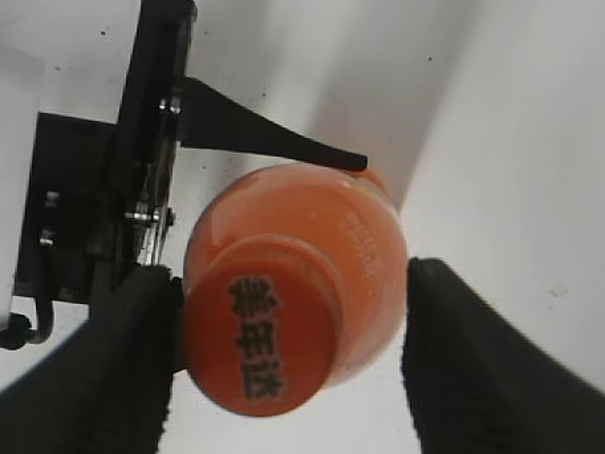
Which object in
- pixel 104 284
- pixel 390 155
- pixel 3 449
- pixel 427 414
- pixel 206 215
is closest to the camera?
pixel 3 449

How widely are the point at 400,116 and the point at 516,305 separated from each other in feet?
0.381

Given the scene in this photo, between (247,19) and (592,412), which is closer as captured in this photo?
(592,412)

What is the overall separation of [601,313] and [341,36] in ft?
0.642

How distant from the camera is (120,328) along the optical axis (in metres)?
0.094

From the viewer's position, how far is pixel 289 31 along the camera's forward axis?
343mm

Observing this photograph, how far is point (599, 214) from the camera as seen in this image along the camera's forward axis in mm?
334

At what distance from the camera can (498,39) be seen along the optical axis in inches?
12.94

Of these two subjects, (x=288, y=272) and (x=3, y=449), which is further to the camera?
(x=288, y=272)

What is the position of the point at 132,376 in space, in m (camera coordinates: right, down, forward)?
(-0.025, 0.022, 0.097)

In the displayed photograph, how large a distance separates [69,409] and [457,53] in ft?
0.980

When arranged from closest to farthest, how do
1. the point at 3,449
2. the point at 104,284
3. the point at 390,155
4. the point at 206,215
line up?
1. the point at 3,449
2. the point at 206,215
3. the point at 104,284
4. the point at 390,155

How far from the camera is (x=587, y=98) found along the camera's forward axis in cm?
32.7

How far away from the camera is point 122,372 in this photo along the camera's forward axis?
92 millimetres

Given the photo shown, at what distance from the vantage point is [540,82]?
0.329m

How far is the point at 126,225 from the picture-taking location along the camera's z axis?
21.8cm

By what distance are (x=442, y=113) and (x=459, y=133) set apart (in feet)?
0.045

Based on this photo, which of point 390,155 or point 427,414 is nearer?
point 427,414

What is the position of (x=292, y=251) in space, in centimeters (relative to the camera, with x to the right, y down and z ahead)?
(-0.2, 0.5, 12.3)

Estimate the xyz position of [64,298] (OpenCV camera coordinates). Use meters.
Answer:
(-0.082, 0.024, 0.226)

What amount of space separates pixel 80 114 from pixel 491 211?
0.233m

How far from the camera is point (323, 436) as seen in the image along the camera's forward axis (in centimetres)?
37.1

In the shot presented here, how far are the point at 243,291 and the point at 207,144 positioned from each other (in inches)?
4.90
